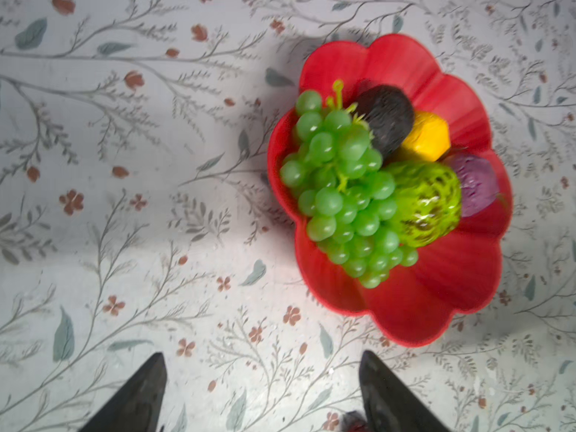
Q1. For a viewer looking at a mirror reflection of this photo, which item sits on the right-hand side, the green ball located at [309, 103] or the purple fruit located at [472, 169]?
A1. the green ball

Q2. Which way should the wrist shift in the image, right or left, to go from hovering above the avocado located at [383, 103] to hovering above the purple fruit located at [472, 169]?
A2. right

